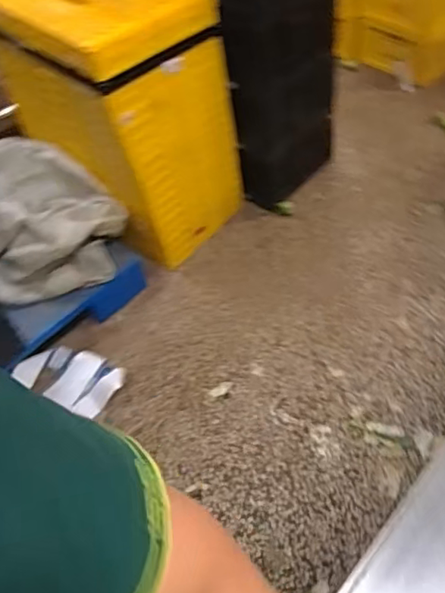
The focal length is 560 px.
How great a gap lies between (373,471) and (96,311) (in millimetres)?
944

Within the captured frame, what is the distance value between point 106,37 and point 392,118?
1.352m

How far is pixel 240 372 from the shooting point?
1.629 metres

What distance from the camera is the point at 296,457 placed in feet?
4.830

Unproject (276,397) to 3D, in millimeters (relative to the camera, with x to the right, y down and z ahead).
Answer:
(151, 280, 1573)

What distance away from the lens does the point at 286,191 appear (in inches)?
76.60

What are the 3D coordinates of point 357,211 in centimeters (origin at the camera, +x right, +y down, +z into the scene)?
(48.1, -30.2, 196.4)

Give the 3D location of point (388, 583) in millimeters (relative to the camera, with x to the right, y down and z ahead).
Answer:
(156, 269, 530)

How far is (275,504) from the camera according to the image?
1414 mm

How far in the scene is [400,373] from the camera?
5.173 feet

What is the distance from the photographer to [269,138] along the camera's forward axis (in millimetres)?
1823

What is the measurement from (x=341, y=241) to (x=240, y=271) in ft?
1.182

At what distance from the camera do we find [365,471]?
142.4 cm

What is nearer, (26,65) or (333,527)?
(333,527)

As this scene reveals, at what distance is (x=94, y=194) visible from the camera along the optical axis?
172.6 centimetres

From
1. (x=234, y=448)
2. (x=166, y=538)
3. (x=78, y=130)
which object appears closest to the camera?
(x=166, y=538)

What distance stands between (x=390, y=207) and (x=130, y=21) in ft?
3.553

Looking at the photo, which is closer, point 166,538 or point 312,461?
point 166,538

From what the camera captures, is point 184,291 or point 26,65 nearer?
point 26,65

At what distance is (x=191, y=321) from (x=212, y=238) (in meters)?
0.335

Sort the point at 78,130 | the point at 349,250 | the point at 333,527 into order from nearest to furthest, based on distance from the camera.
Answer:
the point at 333,527, the point at 78,130, the point at 349,250

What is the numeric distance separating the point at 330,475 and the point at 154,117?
1.036 metres

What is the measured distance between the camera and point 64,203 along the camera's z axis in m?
1.691
